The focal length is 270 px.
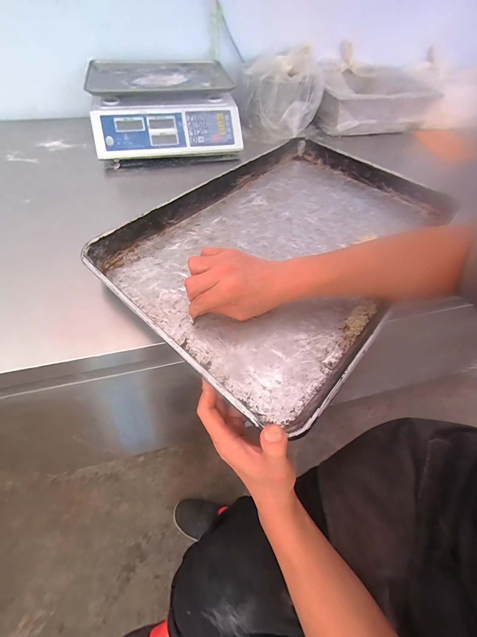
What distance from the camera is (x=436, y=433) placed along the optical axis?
0.441 meters

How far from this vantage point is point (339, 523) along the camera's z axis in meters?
0.345

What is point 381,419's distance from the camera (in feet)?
3.702

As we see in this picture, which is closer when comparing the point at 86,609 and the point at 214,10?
the point at 214,10

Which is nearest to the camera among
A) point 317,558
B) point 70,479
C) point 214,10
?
point 317,558

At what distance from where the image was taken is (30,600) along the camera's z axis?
30.74 inches

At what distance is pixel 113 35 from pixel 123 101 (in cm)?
33.5

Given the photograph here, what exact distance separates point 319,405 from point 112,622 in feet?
3.337

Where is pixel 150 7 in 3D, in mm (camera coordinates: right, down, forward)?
(-234, -822, 710)

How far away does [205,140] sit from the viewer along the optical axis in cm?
63.9

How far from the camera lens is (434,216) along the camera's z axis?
58.5 cm

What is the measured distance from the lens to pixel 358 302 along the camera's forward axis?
42.8cm

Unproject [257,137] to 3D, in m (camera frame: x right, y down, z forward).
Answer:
(0.055, -0.513, 0.760)

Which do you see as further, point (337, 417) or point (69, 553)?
point (337, 417)

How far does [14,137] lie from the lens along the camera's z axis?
711 millimetres

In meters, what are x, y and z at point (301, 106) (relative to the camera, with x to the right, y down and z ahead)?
(0.168, -0.564, 0.717)

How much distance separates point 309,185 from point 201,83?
15.88 inches

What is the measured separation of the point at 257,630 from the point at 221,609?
0.044 meters

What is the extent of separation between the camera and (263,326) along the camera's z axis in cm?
39.3

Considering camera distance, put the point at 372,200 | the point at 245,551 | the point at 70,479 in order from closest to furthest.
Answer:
the point at 245,551, the point at 372,200, the point at 70,479

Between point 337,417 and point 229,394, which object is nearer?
point 229,394

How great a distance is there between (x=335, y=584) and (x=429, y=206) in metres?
0.677

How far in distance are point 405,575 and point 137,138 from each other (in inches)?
35.03
